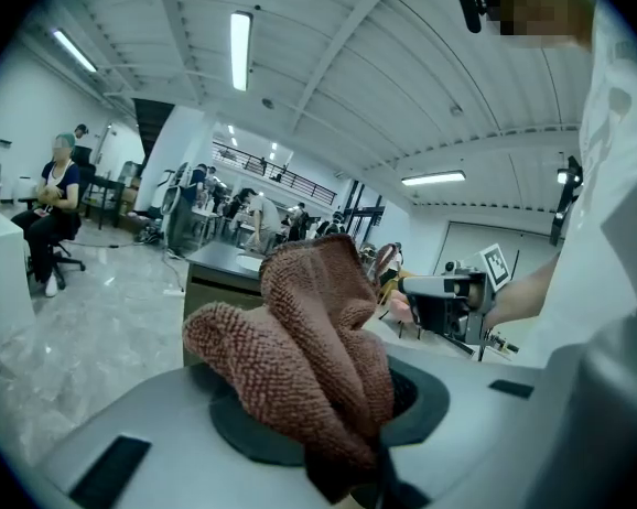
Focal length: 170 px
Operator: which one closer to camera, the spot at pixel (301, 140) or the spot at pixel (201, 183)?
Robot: spot at pixel (201, 183)
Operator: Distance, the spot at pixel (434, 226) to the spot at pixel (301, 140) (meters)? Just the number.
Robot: 3.59
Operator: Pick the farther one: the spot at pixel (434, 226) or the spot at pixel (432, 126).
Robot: spot at pixel (434, 226)
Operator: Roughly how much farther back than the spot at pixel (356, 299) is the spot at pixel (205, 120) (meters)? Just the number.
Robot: 2.23
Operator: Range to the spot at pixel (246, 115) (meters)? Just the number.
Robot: 2.54
